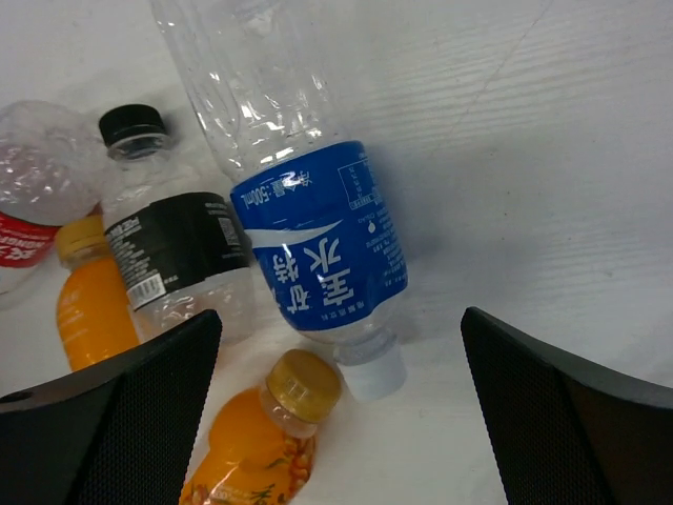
Prompt: If the camera swivels sideways, in which direction, right or left, does the wet bottle at [181, 258] get centred before it is lost?
Response: Left.

Prompt: Suppose I rotate this shot 90° clockwise to make it portrait. Will the wet bottle at [181, 258] sit lower or higher in the frame than the blue-labelled bottle at [309, 204]?
Response: Higher.

Prompt: Trimming the picture strip by strip from its top, does the orange bottle at [258, 462] survive longer than the wet bottle at [181, 258]?
Response: Yes.

Prompt: Swiping the orange bottle at [258, 462] toward the gripper: right or left, from the camera's view?
Response: Right.

